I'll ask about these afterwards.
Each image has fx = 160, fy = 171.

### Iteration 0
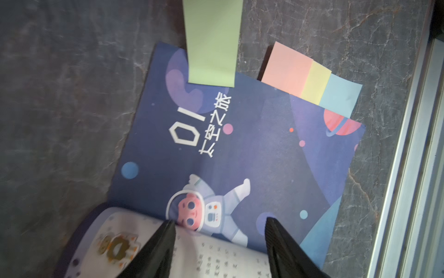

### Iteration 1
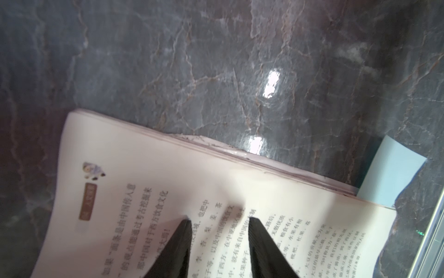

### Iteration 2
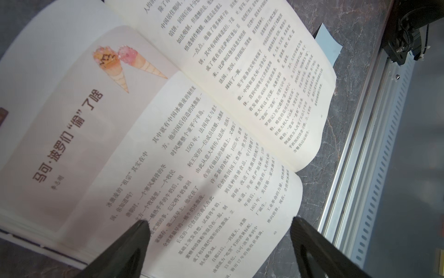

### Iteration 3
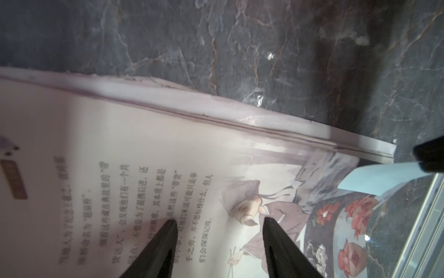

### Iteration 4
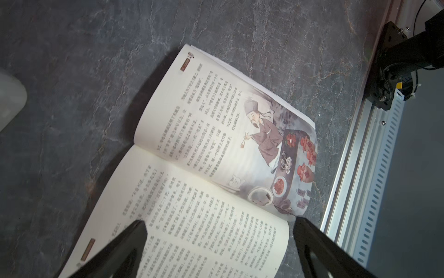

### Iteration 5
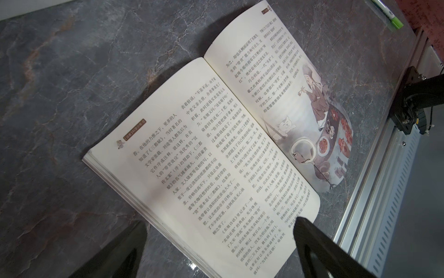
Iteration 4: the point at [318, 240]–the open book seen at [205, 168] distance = 155 mm
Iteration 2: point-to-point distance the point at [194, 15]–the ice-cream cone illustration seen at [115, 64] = 89 mm
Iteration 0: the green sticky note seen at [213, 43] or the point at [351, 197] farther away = The point at [351, 197]
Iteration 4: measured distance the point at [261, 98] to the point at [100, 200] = 249 mm
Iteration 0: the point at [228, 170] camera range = 181 mm
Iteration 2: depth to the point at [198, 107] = 139 mm
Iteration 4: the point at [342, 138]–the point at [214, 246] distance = 306 mm
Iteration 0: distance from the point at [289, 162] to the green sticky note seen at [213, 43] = 152 mm
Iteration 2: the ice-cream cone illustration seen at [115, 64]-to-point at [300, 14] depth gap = 112 mm
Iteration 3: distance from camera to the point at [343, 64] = 106 mm
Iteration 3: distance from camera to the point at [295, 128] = 105 mm
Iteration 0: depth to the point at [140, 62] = 181 mm
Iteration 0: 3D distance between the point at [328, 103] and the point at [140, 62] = 235 mm
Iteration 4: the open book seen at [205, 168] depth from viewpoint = 212 mm
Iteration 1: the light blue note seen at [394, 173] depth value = 141 mm
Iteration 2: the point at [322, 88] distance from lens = 230 mm
